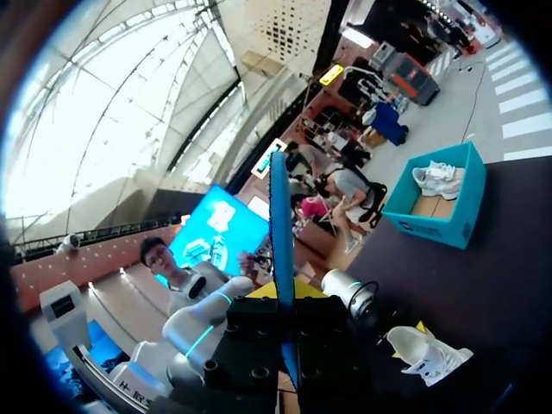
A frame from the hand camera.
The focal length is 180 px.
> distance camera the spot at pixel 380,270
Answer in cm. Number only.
65.7
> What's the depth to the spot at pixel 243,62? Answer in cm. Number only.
417.6
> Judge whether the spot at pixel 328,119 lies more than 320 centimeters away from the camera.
yes
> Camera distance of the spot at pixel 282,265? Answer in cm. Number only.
8.4
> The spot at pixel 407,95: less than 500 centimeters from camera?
yes
